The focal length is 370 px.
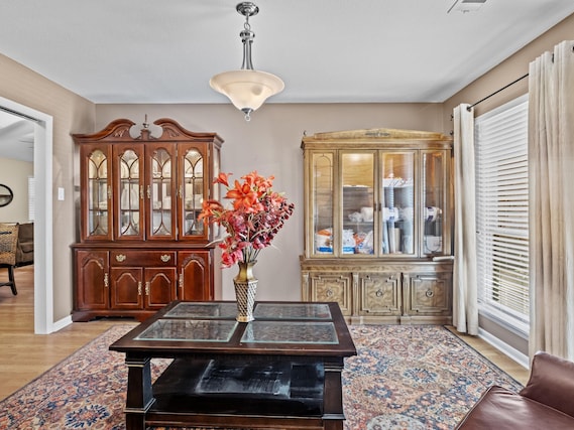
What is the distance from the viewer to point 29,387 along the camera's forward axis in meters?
2.61

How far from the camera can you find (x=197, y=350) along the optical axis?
6.21 ft

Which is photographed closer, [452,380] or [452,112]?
[452,380]

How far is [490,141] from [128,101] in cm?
392

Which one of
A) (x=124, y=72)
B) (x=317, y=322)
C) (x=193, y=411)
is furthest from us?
(x=124, y=72)

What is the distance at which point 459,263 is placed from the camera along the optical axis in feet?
12.0

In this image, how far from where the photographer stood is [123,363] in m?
3.03

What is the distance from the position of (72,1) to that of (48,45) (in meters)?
0.84

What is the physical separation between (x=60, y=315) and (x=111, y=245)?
2.87 ft

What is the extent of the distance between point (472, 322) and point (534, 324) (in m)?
1.05

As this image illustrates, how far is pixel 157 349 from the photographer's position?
1899mm

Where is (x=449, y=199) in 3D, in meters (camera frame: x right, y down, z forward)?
(1.72, -0.16, 3.94)

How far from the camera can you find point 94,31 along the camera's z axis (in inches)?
106

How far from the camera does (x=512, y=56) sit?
120 inches

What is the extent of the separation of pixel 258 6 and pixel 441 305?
10.8 ft

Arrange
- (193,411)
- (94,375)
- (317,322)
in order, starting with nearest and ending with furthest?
(193,411) → (317,322) → (94,375)

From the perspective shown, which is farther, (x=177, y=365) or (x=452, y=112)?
(x=452, y=112)

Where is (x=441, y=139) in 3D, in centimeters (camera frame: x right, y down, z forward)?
(164, -80, 395)

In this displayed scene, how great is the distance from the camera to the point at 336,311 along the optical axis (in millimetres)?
2551

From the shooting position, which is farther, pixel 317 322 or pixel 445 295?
pixel 445 295

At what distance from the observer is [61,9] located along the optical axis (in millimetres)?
2397

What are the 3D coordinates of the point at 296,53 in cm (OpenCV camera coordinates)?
(8, -133, 307)

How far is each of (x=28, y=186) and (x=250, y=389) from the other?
9313 mm
